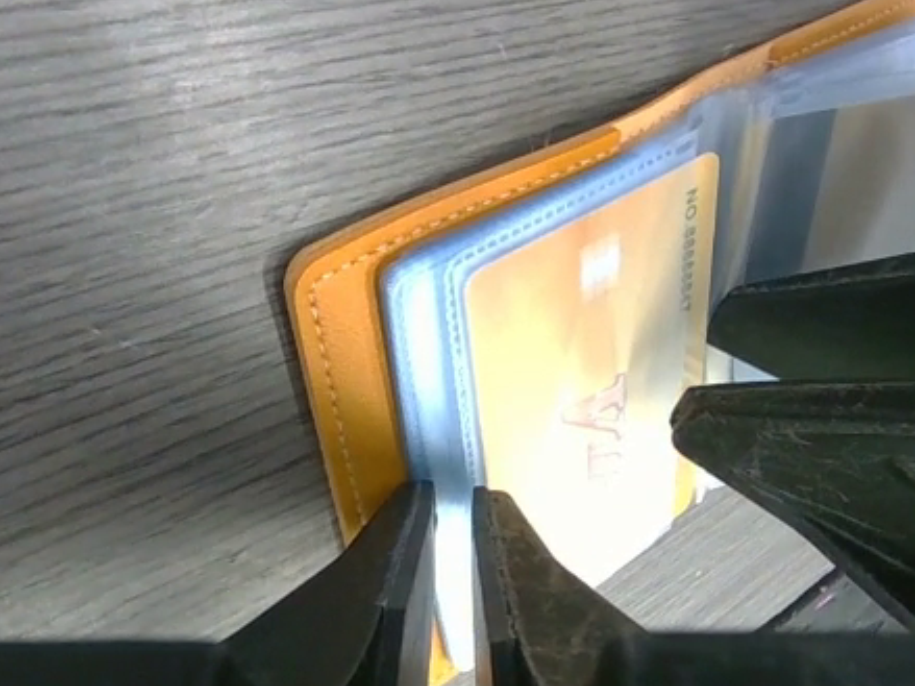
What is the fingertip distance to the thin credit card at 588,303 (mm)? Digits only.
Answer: 41
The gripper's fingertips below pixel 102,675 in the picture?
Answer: no
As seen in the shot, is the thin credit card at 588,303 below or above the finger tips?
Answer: above
